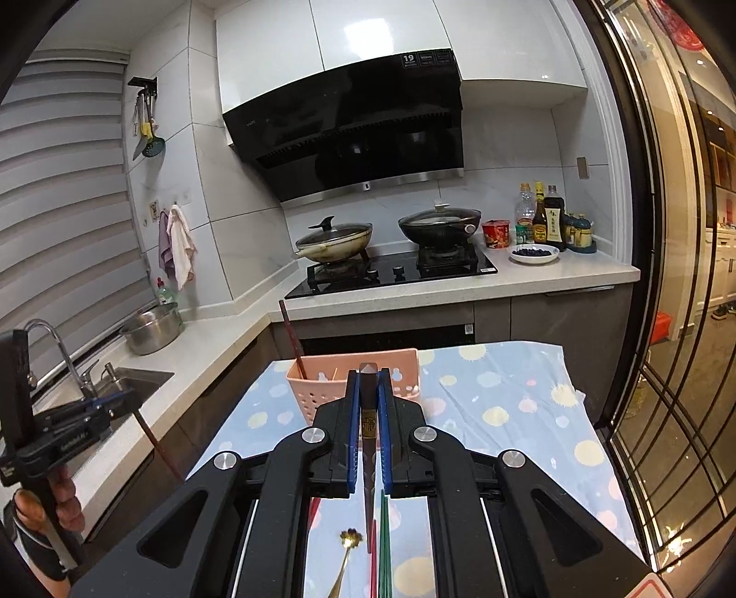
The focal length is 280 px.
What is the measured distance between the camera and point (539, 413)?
392mm

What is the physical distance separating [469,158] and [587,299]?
812mm

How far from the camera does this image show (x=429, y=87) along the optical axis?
2.405 ft

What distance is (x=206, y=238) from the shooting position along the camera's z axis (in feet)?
2.88

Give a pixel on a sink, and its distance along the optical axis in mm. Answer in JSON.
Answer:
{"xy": [134, 382], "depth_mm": 613}

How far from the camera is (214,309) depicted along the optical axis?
98.5 cm

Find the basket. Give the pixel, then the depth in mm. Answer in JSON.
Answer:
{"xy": [322, 391], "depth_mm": 375}

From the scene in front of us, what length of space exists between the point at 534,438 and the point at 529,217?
3.460ft

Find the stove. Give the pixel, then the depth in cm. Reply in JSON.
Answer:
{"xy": [396, 272], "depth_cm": 96.4}

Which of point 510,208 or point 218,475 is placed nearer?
point 218,475

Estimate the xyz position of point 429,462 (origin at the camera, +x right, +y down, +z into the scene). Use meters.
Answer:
(0.017, 0.043, 0.072)

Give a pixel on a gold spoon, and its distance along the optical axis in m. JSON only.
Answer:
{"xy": [347, 548], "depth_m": 0.258}

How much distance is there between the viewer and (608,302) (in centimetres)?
71.6

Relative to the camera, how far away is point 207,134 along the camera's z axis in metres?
0.79

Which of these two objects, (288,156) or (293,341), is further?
(288,156)

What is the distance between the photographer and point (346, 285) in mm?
1014

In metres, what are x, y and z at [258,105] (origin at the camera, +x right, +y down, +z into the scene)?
(-0.418, -0.765, 0.806)

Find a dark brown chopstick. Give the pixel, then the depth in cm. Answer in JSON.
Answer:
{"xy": [368, 428], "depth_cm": 10.9}

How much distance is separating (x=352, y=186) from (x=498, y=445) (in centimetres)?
117.9

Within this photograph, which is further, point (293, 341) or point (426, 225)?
point (426, 225)

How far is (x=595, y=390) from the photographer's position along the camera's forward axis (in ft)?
2.85

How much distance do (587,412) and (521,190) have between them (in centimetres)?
104.1
